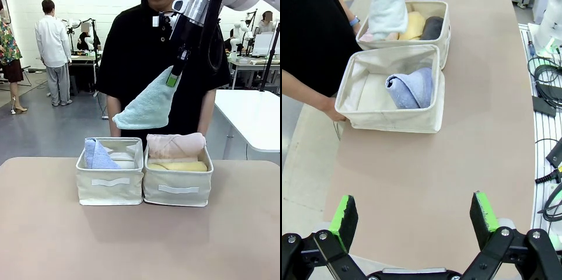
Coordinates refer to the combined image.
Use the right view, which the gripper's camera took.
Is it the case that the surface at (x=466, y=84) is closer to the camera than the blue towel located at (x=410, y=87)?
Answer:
No.
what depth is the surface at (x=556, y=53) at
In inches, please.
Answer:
About 31.8 in.
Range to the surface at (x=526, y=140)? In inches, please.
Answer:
22.7 in, roughly.
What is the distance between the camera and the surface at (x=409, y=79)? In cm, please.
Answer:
50.1 cm from the camera.
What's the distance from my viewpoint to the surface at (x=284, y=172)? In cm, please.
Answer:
Approximately 157.5 cm.
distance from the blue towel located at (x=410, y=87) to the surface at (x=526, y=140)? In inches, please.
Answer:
Straight line: 14.5 in.
